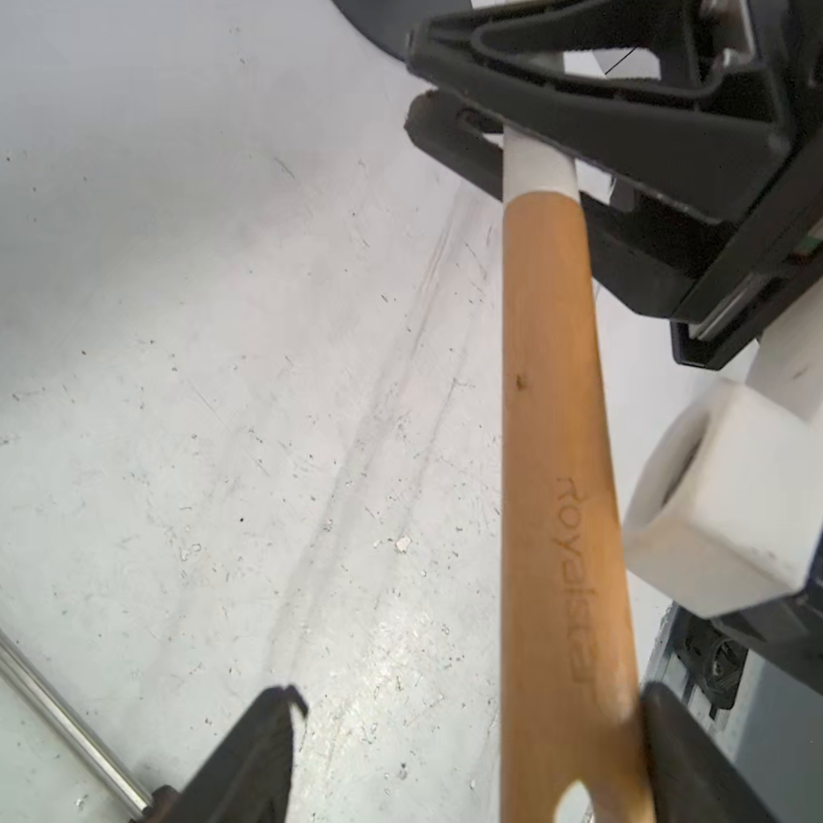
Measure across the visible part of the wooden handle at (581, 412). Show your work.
Real size ~ 9.8 cm
Opposite edges: (581, 211), (581, 782)
Size in the image = 782 - 211 = 571 px
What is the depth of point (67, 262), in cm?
24.8
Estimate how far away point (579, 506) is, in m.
0.10
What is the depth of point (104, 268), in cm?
25.5
